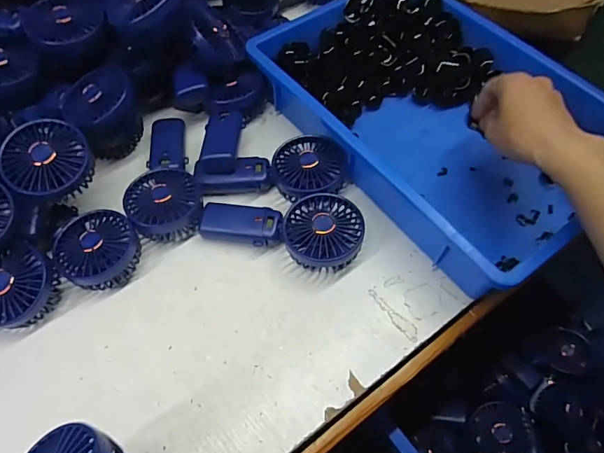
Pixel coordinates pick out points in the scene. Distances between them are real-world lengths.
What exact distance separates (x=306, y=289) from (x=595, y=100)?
1.341ft

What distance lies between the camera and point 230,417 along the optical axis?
1.327 feet

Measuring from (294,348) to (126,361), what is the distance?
17.3 cm

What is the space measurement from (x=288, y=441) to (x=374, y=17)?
0.56 meters

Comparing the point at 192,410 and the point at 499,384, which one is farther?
the point at 499,384

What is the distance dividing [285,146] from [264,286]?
17.8 cm

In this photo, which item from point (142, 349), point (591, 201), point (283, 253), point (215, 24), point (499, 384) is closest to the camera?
point (591, 201)

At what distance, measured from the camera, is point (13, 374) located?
0.42 m

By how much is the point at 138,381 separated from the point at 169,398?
37mm

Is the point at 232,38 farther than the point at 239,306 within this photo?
Yes

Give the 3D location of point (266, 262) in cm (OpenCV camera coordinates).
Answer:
(-4.2, 4.2, 49.1)

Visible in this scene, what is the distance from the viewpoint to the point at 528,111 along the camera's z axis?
1.426ft

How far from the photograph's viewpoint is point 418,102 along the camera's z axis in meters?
0.64

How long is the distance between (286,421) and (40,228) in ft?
1.08

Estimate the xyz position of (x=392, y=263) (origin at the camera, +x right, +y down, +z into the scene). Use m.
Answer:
(0.101, 0.044, 0.501)

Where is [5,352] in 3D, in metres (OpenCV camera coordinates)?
(-0.311, 0.132, 0.431)

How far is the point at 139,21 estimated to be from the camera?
0.47 metres

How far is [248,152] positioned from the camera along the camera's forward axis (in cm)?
58.2

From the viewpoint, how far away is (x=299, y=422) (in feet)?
1.32

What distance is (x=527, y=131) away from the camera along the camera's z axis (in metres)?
0.43

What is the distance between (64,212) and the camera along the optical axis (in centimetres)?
49.2

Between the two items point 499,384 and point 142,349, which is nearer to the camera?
point 142,349

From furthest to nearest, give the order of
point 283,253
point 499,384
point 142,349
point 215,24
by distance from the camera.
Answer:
point 499,384, point 215,24, point 283,253, point 142,349
